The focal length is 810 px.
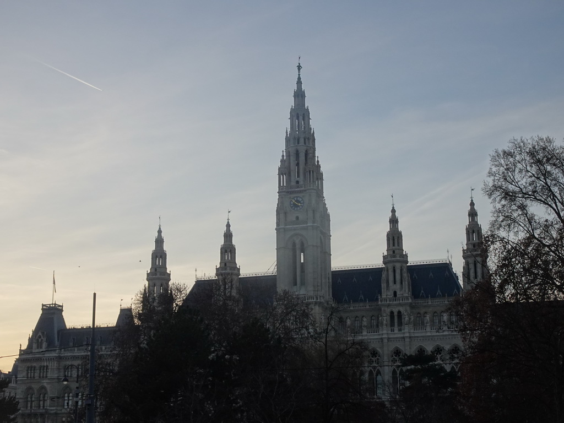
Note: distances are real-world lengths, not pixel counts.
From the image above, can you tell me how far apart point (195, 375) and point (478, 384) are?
16.6 meters

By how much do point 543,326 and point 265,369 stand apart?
58.3ft

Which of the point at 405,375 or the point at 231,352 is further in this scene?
the point at 405,375

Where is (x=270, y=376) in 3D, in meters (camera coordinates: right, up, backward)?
(-0.66, -9.60, -46.91)

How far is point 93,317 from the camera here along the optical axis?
3962 cm

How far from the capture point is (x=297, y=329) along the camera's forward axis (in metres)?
66.4

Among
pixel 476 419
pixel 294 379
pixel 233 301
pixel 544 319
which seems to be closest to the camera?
pixel 544 319

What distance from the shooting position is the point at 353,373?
55.8m

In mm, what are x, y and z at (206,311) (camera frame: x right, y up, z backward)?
(-6095, -8045, -64875)

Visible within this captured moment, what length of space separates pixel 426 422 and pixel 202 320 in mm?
16807

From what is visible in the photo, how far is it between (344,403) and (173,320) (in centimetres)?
1827

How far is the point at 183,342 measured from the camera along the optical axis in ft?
163

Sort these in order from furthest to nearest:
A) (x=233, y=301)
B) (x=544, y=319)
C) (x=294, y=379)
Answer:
1. (x=233, y=301)
2. (x=294, y=379)
3. (x=544, y=319)

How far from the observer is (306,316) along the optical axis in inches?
2813

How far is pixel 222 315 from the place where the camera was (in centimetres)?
6206

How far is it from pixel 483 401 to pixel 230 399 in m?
15.2

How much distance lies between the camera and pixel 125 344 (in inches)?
2645

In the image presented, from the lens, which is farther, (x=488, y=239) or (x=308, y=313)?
(x=308, y=313)

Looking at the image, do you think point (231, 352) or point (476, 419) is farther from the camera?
point (231, 352)

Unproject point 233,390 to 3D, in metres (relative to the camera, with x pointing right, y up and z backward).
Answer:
(-2.89, -10.71, -48.31)

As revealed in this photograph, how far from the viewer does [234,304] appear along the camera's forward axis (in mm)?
68125

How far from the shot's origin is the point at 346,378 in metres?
38.9

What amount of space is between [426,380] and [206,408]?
116ft
